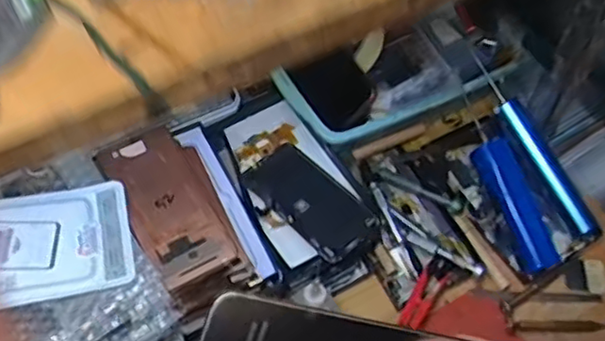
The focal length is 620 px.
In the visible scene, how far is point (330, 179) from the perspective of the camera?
0.61 meters

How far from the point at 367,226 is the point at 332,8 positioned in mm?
354

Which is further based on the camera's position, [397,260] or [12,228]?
[397,260]

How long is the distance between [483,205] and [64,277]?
405 mm

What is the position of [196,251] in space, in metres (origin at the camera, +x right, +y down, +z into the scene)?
(-0.089, 0.069, 0.526)

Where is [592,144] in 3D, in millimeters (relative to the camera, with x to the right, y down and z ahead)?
(373, -33, 805)

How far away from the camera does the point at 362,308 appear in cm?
58.9

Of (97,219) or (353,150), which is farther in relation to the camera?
(353,150)

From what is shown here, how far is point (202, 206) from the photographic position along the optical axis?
546 millimetres

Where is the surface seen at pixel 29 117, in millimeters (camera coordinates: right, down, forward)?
(-90, -18, 207)

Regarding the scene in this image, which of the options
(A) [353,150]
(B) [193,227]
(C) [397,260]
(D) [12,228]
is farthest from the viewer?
(A) [353,150]

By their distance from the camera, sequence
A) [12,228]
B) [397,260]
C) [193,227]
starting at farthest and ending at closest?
[397,260], [193,227], [12,228]

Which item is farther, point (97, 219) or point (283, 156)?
point (283, 156)

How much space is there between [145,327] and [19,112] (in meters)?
0.30

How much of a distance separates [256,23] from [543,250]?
44.9cm

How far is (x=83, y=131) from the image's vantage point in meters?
0.22

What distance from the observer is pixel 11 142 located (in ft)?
0.67

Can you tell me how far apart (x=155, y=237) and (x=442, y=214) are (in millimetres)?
284

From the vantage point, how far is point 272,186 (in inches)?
24.04

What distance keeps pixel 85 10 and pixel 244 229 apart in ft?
1.07

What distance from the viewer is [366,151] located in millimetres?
665

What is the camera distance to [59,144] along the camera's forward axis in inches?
8.53

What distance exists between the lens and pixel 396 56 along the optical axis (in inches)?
25.80
